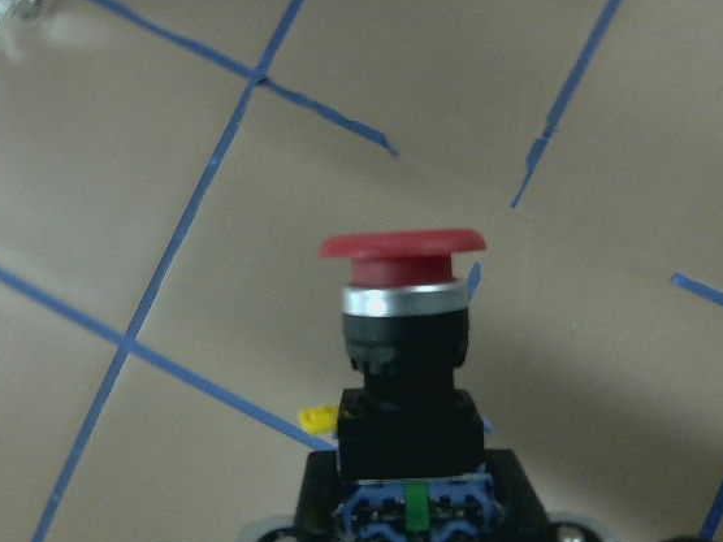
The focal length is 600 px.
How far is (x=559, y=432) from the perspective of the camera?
469mm

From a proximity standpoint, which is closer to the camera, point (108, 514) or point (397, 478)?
point (397, 478)

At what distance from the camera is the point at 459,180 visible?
0.487 meters

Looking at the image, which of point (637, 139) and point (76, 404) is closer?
point (637, 139)

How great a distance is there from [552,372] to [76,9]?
51.0 centimetres

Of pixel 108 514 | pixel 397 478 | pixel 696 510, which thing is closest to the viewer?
pixel 397 478

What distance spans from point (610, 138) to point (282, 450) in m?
0.363

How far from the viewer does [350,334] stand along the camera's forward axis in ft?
0.432

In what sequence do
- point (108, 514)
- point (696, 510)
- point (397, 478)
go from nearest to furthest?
point (397, 478)
point (696, 510)
point (108, 514)

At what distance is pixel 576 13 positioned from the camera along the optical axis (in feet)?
1.590

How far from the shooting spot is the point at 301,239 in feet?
1.630

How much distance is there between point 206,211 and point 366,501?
16.20 inches

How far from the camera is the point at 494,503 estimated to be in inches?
5.21

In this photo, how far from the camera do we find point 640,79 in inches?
18.79

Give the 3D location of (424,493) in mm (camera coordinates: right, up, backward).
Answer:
(13, -47, -126)

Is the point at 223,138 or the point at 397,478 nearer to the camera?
the point at 397,478

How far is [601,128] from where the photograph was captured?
0.478m

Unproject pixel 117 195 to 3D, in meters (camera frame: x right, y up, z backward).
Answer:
(-0.208, 0.065, -0.515)

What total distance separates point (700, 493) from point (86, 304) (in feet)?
1.687

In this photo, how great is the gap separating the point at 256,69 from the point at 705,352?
0.427 meters

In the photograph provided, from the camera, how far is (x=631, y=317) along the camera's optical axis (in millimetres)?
468

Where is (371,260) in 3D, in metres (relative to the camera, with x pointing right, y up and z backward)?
(0.002, 0.002, -0.125)
